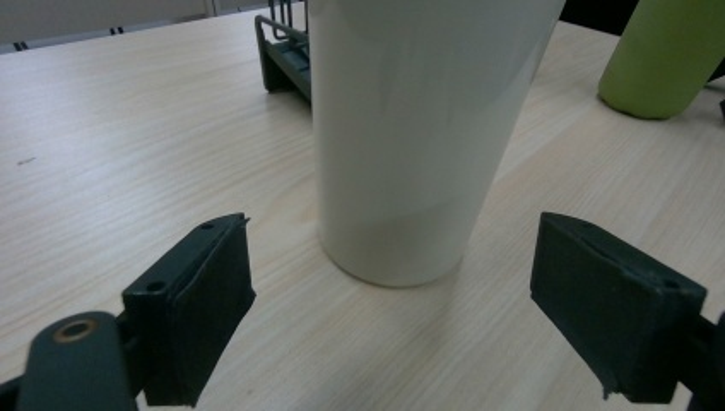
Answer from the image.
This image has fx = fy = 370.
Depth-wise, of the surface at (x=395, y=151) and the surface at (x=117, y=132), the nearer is the surface at (x=395, y=151).
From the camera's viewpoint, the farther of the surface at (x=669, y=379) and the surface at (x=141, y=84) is the surface at (x=141, y=84).
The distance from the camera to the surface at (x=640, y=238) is 0.209 m.
